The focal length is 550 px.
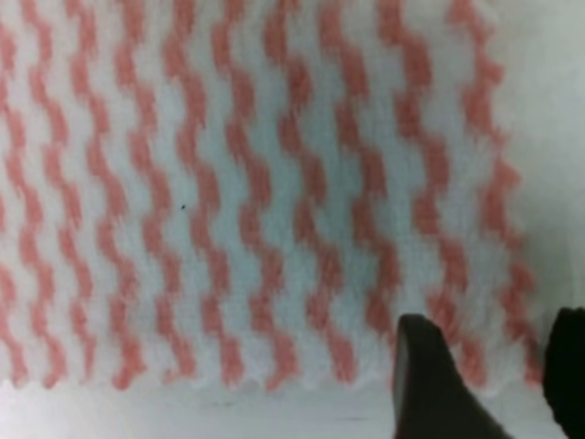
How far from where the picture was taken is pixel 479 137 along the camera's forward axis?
0.406 ft

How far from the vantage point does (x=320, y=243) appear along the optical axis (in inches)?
5.41

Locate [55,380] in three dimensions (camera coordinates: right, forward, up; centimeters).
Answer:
(-6.8, 16.9, -4.4)

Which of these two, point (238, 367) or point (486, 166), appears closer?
point (486, 166)

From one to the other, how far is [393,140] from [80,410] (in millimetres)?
121

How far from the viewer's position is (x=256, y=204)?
140 mm

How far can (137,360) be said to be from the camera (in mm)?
159

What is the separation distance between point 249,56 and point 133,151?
0.040 metres

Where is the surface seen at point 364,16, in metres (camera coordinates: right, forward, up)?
(0.018, 0.125, 0.049)

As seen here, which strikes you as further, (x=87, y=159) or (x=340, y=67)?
(x=87, y=159)

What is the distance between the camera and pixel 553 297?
0.126m

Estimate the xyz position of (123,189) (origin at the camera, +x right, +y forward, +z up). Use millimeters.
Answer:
(-43, 150, 13)

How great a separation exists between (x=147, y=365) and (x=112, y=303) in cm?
2.0

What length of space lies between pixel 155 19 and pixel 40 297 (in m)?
0.086

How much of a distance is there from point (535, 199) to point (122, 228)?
0.104 metres

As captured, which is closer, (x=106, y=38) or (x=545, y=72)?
(x=545, y=72)

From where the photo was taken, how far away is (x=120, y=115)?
0.147 m

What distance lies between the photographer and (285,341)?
0.476ft

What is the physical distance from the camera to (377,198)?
13.1 cm

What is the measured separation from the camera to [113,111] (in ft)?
0.482

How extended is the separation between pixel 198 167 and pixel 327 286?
45 millimetres
